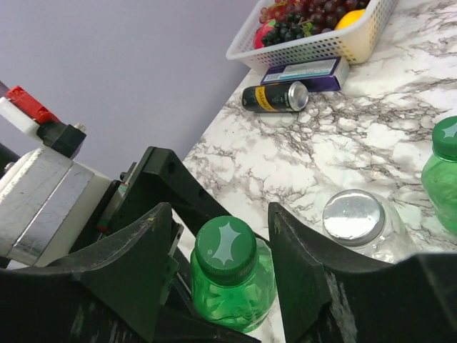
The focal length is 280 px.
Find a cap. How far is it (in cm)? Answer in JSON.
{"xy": [226, 243], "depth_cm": 13.1}
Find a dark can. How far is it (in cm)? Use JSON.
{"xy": [288, 96], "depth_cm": 52.9}
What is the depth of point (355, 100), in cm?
48.7
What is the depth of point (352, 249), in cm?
24.9
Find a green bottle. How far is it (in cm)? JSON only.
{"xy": [233, 284], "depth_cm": 13.6}
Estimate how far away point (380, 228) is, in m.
0.237
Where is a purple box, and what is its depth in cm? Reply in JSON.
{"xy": [325, 74], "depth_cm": 50.9}
